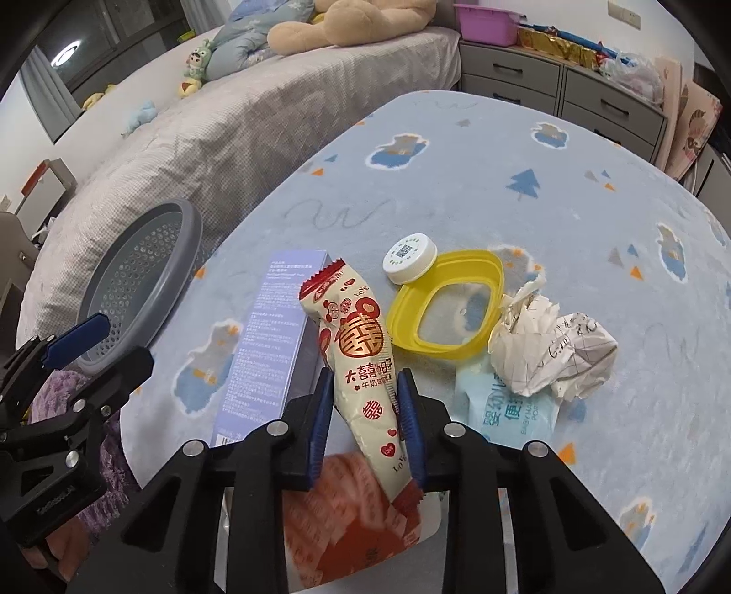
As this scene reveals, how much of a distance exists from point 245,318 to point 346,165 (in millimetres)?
202

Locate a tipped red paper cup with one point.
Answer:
(352, 517)

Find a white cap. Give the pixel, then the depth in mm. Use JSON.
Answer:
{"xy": [409, 256], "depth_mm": 181}

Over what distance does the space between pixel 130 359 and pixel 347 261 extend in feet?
0.55

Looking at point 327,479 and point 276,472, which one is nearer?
point 276,472

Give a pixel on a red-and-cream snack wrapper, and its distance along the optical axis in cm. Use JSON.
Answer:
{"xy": [361, 338], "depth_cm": 11.5}

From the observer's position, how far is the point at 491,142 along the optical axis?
0.28 meters

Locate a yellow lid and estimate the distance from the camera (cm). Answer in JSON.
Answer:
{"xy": [494, 283], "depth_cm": 14.4}

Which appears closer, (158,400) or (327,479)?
(327,479)

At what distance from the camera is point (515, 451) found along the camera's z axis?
0.224 ft

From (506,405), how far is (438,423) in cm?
5.4

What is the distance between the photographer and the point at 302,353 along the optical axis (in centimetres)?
15.7

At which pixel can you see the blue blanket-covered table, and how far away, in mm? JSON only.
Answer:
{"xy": [457, 183], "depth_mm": 244}

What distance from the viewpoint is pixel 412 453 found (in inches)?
3.00

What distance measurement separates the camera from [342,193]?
0.865ft

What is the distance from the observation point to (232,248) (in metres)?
0.26

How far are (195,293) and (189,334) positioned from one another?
0.05m

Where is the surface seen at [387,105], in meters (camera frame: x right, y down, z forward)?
(0.034, -0.325, 0.371)

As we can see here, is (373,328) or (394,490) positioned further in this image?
(373,328)

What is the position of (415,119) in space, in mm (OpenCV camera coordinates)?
(70, -262, 328)

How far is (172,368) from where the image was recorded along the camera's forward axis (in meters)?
0.20

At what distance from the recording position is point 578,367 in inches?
3.68

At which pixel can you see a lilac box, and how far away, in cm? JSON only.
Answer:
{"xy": [274, 329], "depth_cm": 16.3}
